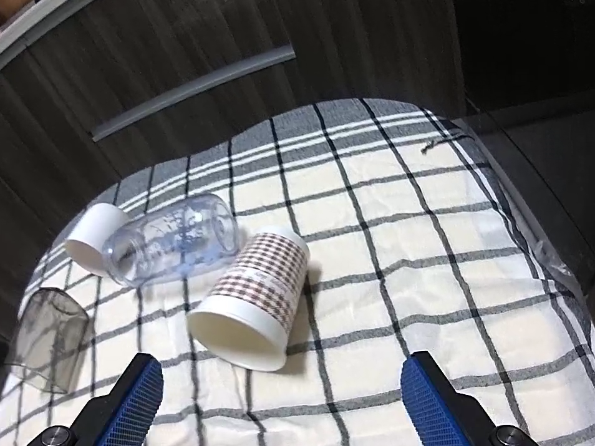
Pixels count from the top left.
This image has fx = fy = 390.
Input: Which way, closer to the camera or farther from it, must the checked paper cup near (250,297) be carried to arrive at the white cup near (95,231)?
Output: farther
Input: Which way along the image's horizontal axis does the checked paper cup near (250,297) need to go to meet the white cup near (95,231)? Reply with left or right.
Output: left
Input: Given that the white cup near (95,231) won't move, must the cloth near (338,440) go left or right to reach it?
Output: left
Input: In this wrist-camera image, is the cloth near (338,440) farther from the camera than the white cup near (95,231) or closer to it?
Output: closer
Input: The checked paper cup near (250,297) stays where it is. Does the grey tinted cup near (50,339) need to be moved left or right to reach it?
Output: right
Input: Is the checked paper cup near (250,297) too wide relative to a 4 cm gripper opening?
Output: yes
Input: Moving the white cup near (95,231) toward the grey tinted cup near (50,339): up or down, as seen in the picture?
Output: down
